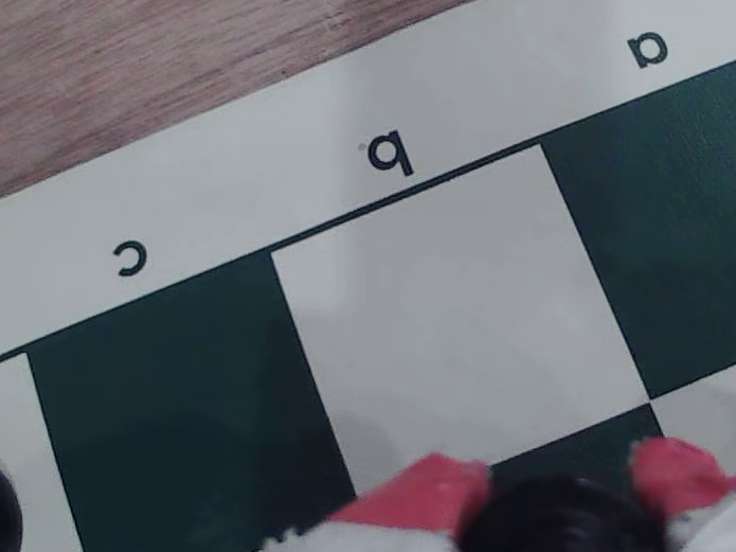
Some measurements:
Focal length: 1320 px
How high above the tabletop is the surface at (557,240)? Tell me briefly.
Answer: Measured up from the tabletop, the surface at (557,240) is at 0.000 metres.
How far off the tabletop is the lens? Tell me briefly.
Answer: The lens's height over the tabletop is 0.157 metres.
